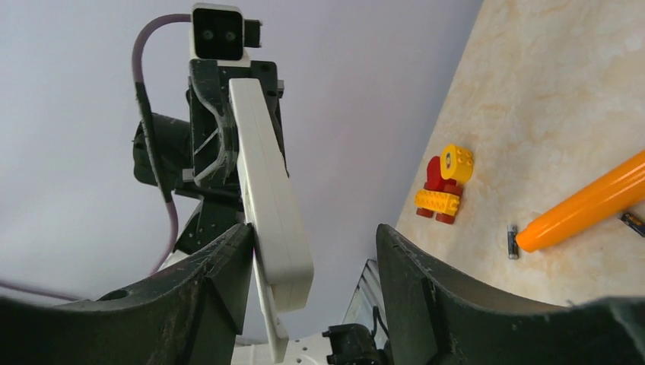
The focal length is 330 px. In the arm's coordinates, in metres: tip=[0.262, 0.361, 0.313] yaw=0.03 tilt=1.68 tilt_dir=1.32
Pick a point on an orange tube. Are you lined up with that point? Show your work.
Orange tube: pixel (617, 190)
Spot straight below the gripper: (313, 229)
Gap right in the picture ≈ 0.046 m
Gap up in the picture ≈ 0.119 m
Picture right, in the arm's axes = (cos(yaw), sin(yaw)) = (cos(0.03), sin(0.03)) = (1.000, 0.030)
Picture up, in the arm's axes = (-sin(yaw), cos(yaw)) = (-0.030, 1.000)
Move = gap right × picture right + gap up × picture up = 0.046 × (1.000, 0.030) + 0.119 × (-0.030, 1.000) = (0.042, 0.120) m
Goal = tip + move = (0.262, 0.361) + (0.042, 0.120) = (0.304, 0.481) m
Length of the move = √(0.042² + 0.120²) = 0.127 m
Lined up (within 0.02 m)? 0.127 ≥ 0.02, so no
